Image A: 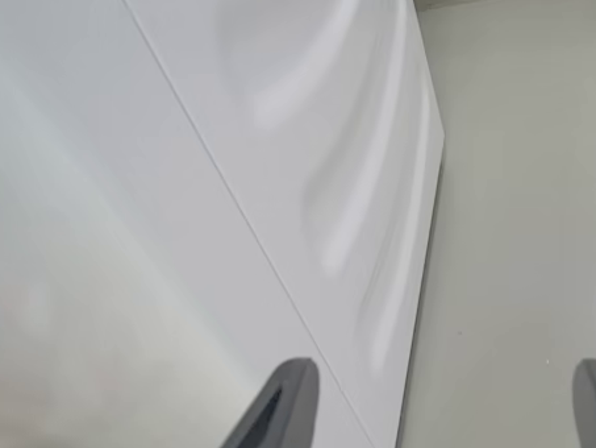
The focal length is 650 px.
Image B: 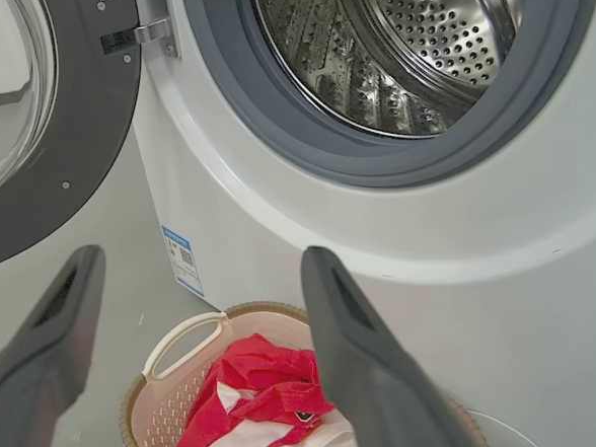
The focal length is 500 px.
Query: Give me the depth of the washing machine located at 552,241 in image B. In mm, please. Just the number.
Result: 362
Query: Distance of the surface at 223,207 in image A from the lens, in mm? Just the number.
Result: 309
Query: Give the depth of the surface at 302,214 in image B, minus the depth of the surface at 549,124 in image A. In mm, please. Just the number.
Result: -217
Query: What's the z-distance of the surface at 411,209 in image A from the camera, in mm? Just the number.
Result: 598
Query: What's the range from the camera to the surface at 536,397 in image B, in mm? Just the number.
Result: 427
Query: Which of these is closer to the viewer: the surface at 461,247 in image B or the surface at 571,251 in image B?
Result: surface at 571,251 in image B
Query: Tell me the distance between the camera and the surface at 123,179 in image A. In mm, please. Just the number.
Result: 256
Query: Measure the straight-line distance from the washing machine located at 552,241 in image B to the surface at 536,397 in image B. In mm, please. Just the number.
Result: 139
